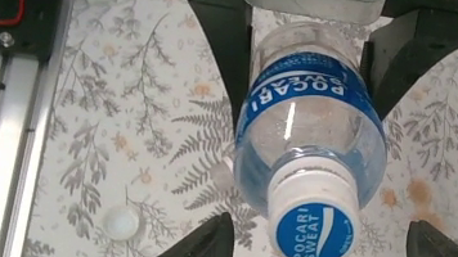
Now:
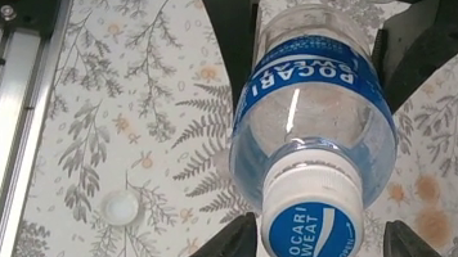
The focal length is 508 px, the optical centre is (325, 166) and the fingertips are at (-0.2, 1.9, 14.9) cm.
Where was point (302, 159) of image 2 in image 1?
[302, 166]
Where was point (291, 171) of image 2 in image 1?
[292, 177]
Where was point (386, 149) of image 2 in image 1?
[378, 153]
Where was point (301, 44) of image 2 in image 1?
[294, 61]
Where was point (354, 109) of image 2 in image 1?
[346, 118]
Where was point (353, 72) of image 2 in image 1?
[343, 84]
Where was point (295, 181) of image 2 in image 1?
[296, 186]
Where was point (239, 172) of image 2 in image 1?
[244, 182]
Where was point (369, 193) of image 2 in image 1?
[364, 194]
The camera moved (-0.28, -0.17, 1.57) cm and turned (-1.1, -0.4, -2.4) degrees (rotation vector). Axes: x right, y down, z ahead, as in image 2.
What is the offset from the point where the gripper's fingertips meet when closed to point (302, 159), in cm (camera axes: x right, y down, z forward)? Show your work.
Same point in image 1: (302, 166)
Lens distortion: small
With the camera's turn undone = (302, 166) rotated by (1.1, 0.4, 2.4) degrees = (306, 155)
Parallax in x = 306 - 302 = 4 px, too small to triangulate
Depth ≈ 14.6 cm
Right of the camera = (x - centre x) · depth / focal length = (302 - 325) · 14.6 / 508 = -0.7 cm
Down from the camera = (y - centre y) · depth / focal length = (159 - 166) · 14.6 / 508 = -0.2 cm
Offset = (right, down, depth) - fingertips = (-0.7, -0.2, 14.6) - (-0.2, 1.9, 14.9) = (-0.5, -2.1, -0.3) cm
Between the fingers? maybe
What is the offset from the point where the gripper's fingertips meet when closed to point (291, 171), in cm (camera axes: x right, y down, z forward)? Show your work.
Same point in image 1: (292, 177)
Lens distortion: small
With the camera's turn undone = (292, 177) rotated by (1.1, 0.4, 2.4) degrees = (295, 166)
Parallax in y = 166 - 171 = -5 px, too small to triangulate
Depth ≈ 14.3 cm
Right of the camera = (x - centre x) · depth / focal length = (291 - 325) · 14.3 / 508 = -1.0 cm
Down from the camera = (y - centre y) · depth / focal length = (171 - 166) · 14.3 / 508 = 0.1 cm
Offset = (right, down, depth) - fingertips = (-1.0, 0.1, 14.3) - (-0.2, 1.9, 14.9) = (-0.8, -1.8, -0.6) cm
Between the fingers? maybe
